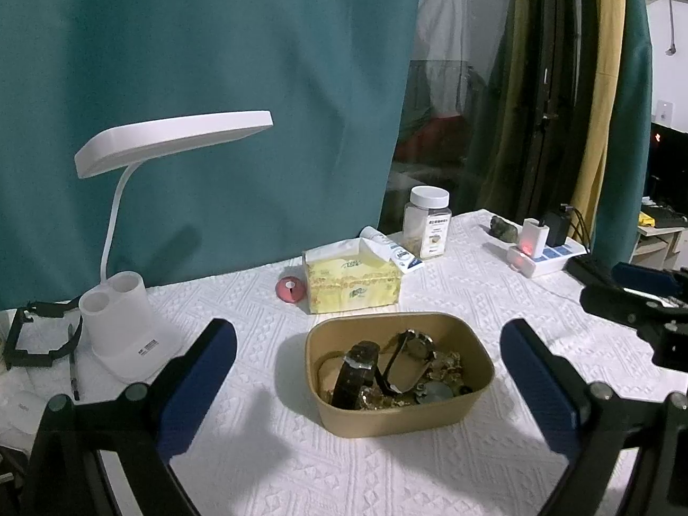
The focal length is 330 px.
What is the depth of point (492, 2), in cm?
119.2
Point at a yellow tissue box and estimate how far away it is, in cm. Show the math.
Location: (342, 284)
Endpoints: (308, 285), (400, 284)
Size in pixels = √((400 - 308)² + (285 - 284)²) = 92 px
Physical size ≈ 11.8 cm
Depth = focal length × physical size / size in pixels = 330 × 11.8 / 92 = 42.3 cm
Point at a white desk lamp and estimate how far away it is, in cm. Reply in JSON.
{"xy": [133, 341], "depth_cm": 28.0}
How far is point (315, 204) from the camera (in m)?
0.483
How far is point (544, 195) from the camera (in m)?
1.112
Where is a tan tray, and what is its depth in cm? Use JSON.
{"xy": [333, 336], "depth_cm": 32.1}
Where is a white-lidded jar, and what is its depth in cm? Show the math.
Location: (428, 214)
Endpoints: (403, 219), (449, 225)
Size in pixels = √((449 - 403)² + (225 - 219)²) = 46 px
Physical size ≈ 7.8 cm
Depth = focal length × physical size / size in pixels = 330 × 7.8 / 46 = 56.0 cm
